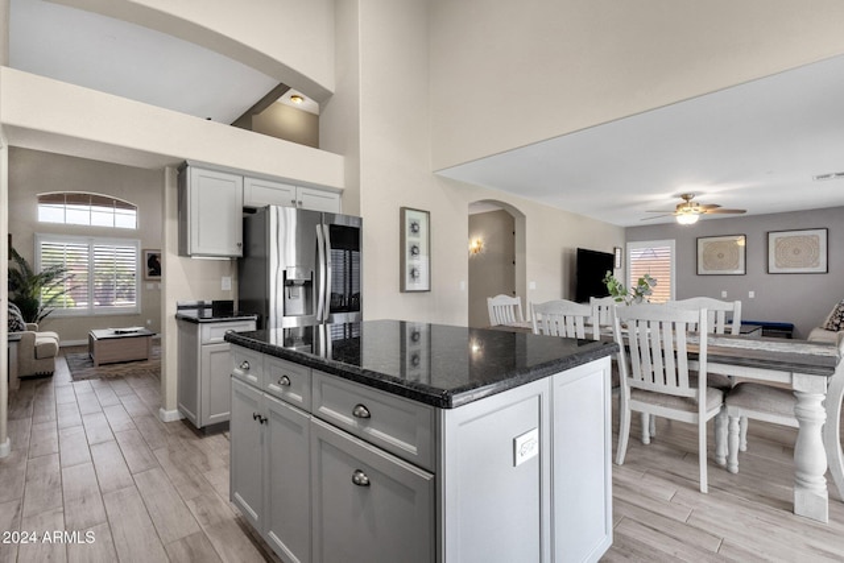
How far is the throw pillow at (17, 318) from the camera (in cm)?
503.9
